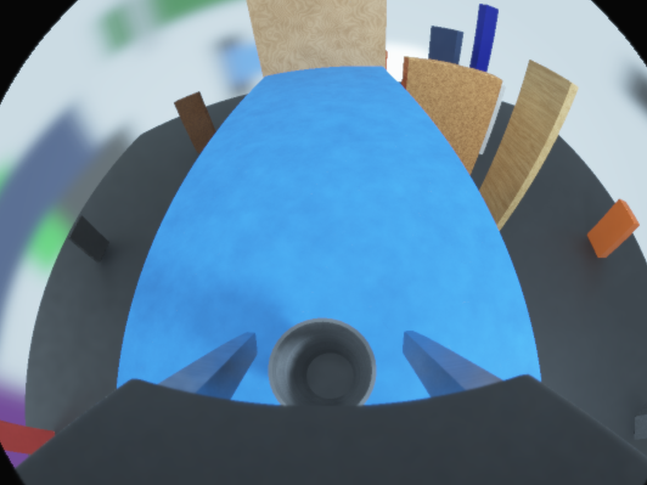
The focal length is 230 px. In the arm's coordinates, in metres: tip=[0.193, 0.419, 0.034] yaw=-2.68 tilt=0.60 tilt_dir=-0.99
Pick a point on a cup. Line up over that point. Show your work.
Cup: at (322, 365)
Spot straight below the gripper: (335, 357)
Error right in the image ≈ -0.013 m
Error up in the image ≈ -0.008 m
Image right, in the arm's axes = (cos(yaw), sin(yaw)) = (cos(-2.68), sin(-2.68)) = (-0.895, -0.445)
Image up, in the arm's axes = (-sin(yaw), cos(yaw)) = (0.445, -0.895)
Move = error right × image right + error up × image up = -0.013 × (-0.895, -0.445) + (-0.008) × (0.445, -0.895) = (0.008, 0.013) m
New position = tip + move = (0.193, 0.419) + (0.008, 0.013) = (0.201, 0.432) m
Distance to move = √(0.008² + 0.013²) = 0.015 m
Lined up already (within 0.02 m)? 0.015 < 0.02, so yes
